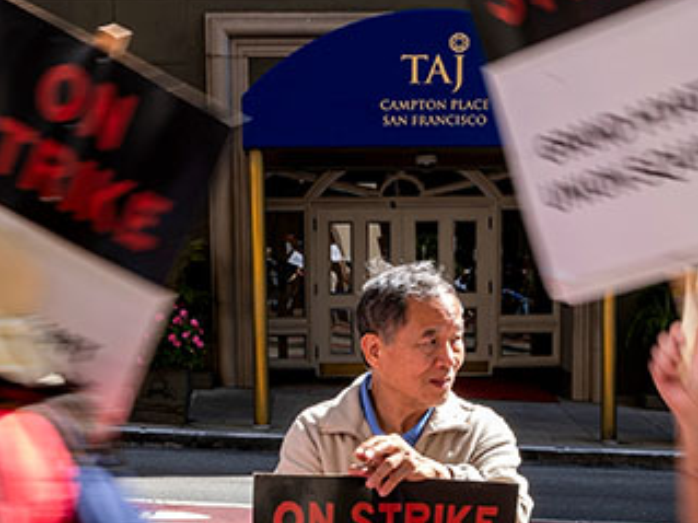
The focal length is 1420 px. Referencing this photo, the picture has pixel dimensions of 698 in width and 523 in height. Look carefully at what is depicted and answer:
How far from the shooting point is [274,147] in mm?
15258

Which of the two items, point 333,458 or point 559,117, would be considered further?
point 333,458

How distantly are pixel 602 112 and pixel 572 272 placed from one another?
0.98ft

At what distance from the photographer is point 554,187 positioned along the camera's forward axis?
2.79 meters

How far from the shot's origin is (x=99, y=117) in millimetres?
2447

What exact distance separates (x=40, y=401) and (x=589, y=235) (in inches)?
42.7

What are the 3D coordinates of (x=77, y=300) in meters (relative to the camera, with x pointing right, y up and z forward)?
(-0.45, -0.06, 2.34)

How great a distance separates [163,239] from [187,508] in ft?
26.8

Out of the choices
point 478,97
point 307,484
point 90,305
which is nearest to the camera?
point 90,305

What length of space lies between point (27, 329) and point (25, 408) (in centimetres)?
13

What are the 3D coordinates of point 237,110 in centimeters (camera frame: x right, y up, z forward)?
(-125, 169, 1595)

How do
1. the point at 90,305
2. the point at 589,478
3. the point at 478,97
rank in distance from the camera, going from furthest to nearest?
the point at 478,97
the point at 589,478
the point at 90,305

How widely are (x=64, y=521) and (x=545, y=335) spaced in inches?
660

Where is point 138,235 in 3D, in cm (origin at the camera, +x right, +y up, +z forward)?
(-36, 5, 240)

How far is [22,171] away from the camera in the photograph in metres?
2.38

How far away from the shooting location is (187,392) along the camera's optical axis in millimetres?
15132

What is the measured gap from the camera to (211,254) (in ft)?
53.9

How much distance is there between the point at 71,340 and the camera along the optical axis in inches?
91.3

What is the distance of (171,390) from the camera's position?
15022 mm

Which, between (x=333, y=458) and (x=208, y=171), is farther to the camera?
(x=333, y=458)

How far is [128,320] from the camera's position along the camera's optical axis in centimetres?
237

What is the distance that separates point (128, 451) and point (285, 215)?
5.55 metres
